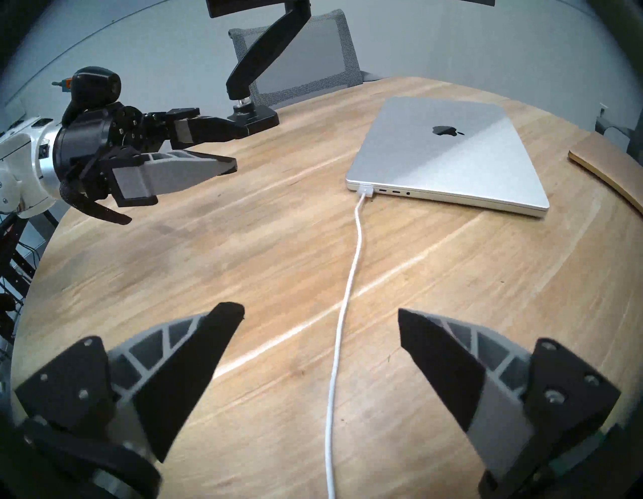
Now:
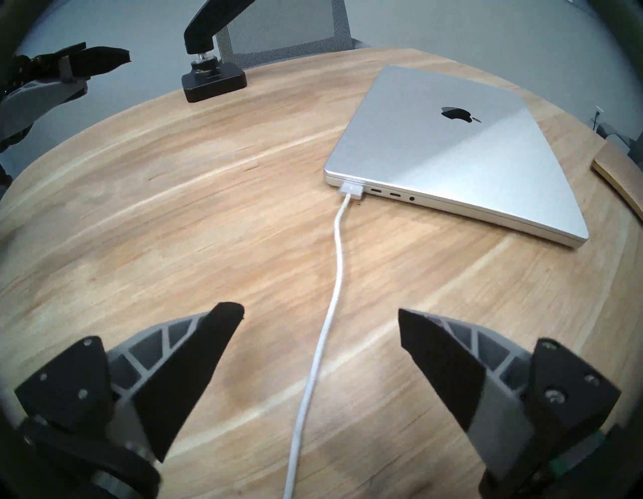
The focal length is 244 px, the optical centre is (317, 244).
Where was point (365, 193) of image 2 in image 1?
[375, 193]
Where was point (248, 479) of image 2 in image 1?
[305, 365]
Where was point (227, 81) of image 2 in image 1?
[263, 121]
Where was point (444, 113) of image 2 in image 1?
[434, 131]
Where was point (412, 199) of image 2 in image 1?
[408, 194]
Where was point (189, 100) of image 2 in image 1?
[234, 137]
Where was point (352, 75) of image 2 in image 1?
[363, 107]
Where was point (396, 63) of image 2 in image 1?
[399, 92]
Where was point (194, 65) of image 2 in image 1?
[235, 108]
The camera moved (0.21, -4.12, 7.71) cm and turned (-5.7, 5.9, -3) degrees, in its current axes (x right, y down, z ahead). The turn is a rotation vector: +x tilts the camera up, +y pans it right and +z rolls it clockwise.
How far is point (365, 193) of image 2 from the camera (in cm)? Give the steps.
Match in image 1: (375, 193)
Lens distortion: small
Corrected for the turn = (375, 193) rotated by (5.7, -5.9, 3) degrees = (353, 171)
Shift in y = 171 - 193 = -22 px
Pixels from centre = 171 - 244 = -73 px
Depth = (focal length * move down - pixels from centre * move ahead) / shift = (244 * (-4.12) - (-73) * 7.71) / (-22) = (-1005.28 - (-562.83)) / (-22) = -442.45 / (-22) = 20.1 cm
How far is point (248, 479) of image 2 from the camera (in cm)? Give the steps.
Match in image 1: (305, 365)
Lens distortion: too large to triangulate
Estimated depth: about 9.1 cm
